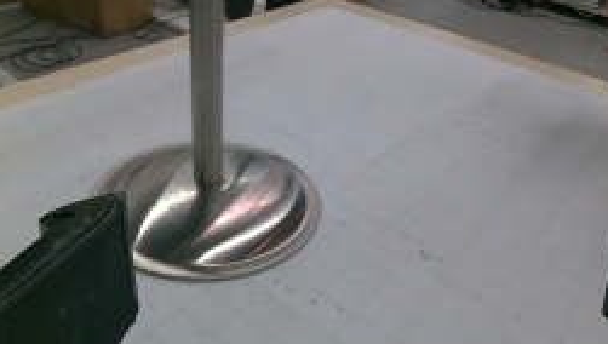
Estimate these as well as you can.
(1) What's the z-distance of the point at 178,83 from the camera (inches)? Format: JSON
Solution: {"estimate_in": 19.6}
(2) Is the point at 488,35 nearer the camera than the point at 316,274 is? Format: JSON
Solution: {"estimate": false}
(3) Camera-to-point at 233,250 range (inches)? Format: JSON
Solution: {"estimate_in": 12.1}
